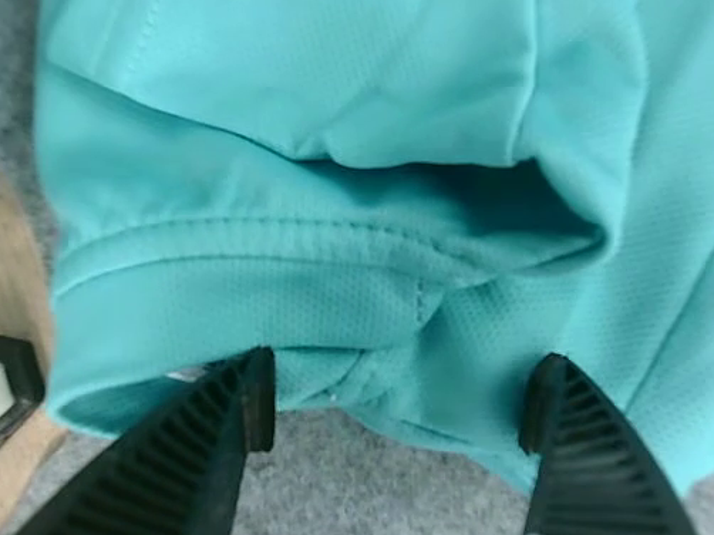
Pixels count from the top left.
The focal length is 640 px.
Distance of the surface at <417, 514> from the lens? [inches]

5.9 in.

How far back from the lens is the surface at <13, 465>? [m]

0.138 m.

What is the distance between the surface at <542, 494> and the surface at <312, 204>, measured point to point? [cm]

5.9 cm.

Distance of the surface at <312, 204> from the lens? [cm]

11.5 cm.

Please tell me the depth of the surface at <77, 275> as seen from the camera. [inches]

4.6 in.

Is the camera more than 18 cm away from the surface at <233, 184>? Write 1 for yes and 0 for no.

0

